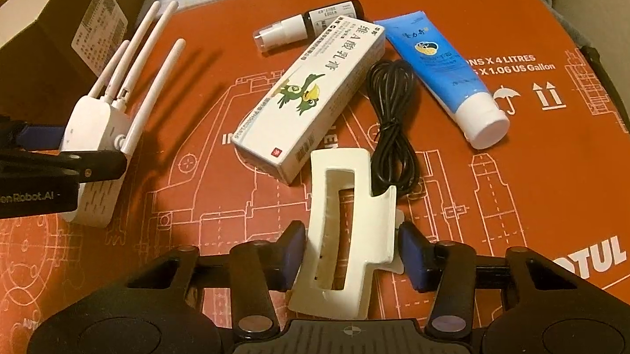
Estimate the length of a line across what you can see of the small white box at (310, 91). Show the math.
Real span ~ 4.5 cm
Edge pixels: (284, 73), (340, 112)
Span in pixels = sqrt((340 - 284)**2 + (112 - 73)**2) = 68 px
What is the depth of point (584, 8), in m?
0.669
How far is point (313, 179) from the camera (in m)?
0.163
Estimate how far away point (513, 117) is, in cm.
20.9
